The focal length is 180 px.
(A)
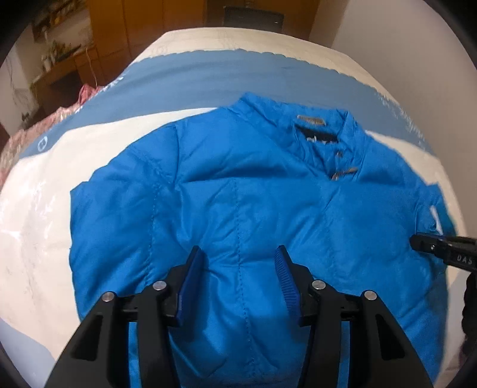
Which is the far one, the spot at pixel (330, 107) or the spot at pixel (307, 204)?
The spot at pixel (330, 107) is more distant.
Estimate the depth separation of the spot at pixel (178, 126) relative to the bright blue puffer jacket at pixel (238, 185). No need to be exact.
0.03 meters.
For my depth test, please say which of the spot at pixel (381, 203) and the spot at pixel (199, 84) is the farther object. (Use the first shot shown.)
The spot at pixel (199, 84), by depth.
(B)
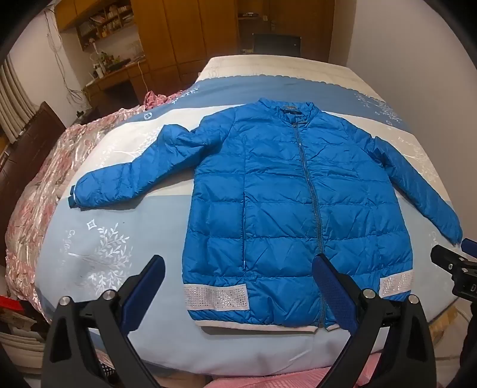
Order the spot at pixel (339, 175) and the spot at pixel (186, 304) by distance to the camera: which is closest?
It's the spot at pixel (186, 304).
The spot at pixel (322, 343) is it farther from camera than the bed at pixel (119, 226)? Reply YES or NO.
NO.
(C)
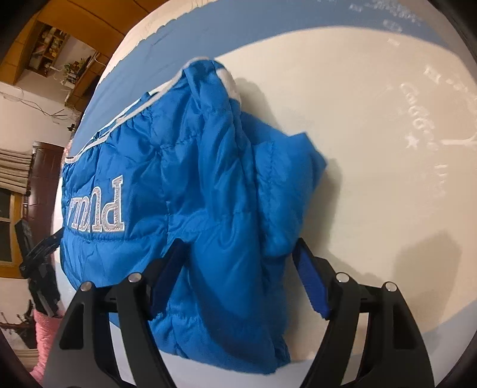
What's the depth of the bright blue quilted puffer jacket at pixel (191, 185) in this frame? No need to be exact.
Somewhere near 0.12 meters.
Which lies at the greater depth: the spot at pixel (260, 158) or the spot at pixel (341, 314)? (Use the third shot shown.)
The spot at pixel (260, 158).
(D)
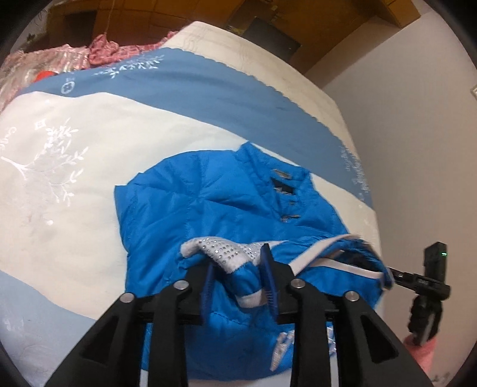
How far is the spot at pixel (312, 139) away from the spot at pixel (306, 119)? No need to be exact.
Roughly 0.10 meters in a straight line.
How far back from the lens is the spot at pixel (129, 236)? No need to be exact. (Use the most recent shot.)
Maybe 0.16 meters.
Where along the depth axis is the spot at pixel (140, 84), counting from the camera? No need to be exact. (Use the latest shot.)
Roughly 0.27 meters.
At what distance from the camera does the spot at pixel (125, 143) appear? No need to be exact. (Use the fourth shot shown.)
It's about 0.23 meters away.
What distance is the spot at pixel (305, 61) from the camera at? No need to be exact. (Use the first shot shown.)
0.38 meters.
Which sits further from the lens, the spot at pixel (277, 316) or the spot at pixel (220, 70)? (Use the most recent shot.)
The spot at pixel (220, 70), it's more distant.
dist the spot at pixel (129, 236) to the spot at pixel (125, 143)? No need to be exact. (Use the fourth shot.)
Roughly 0.15 meters in a straight line.
